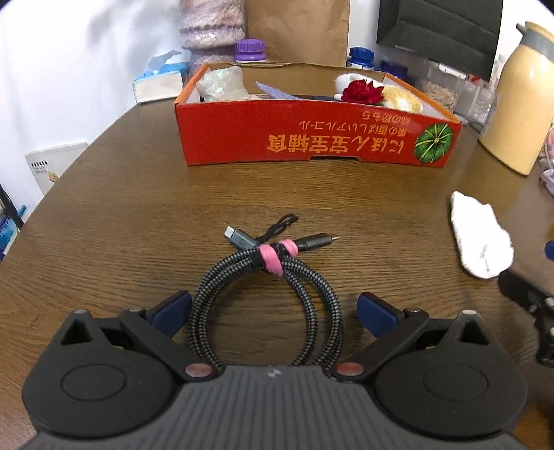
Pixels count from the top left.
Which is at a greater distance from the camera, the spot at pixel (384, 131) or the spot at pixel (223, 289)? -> spot at pixel (384, 131)
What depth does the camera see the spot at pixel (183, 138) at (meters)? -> 0.229
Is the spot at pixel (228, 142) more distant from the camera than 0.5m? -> nope
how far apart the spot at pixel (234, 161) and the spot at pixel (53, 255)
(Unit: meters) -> 0.204
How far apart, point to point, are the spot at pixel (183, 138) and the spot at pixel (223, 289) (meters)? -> 0.155
